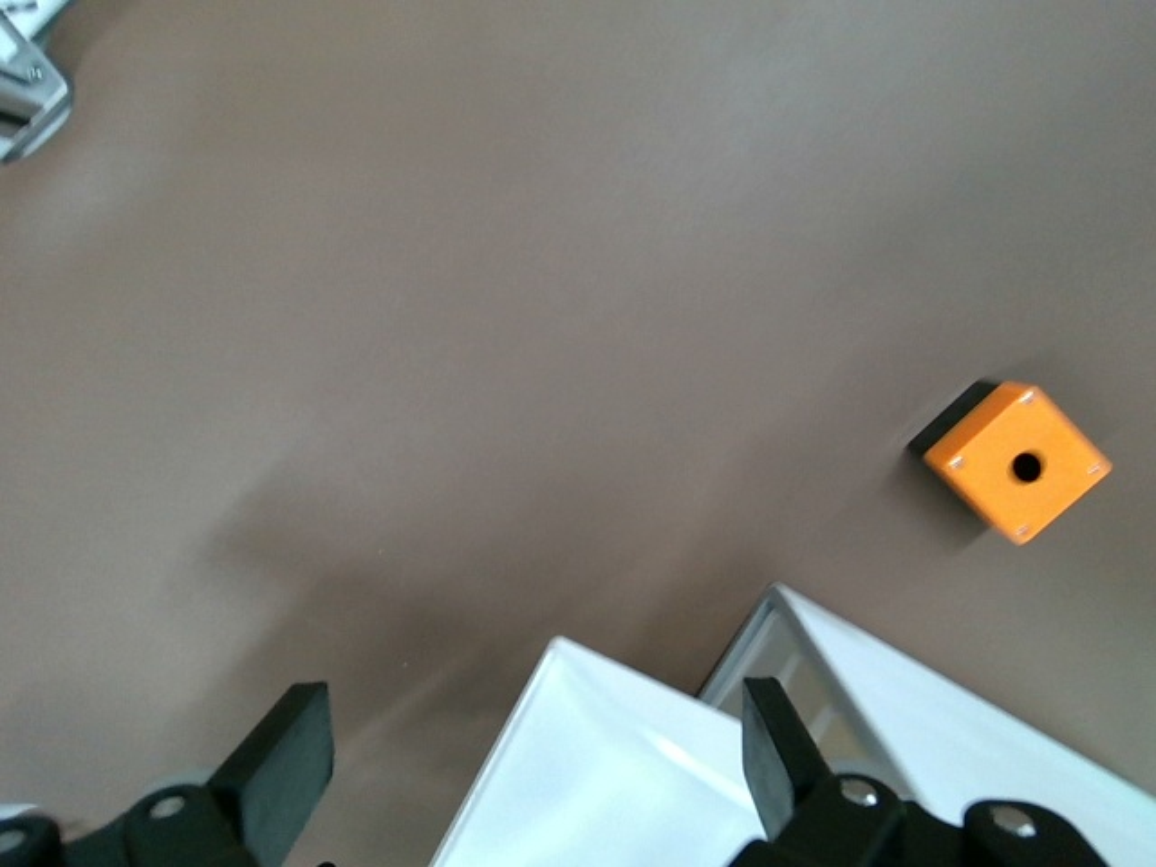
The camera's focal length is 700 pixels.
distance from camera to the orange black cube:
0.44 m
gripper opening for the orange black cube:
0.10 m
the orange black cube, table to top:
0.06 m
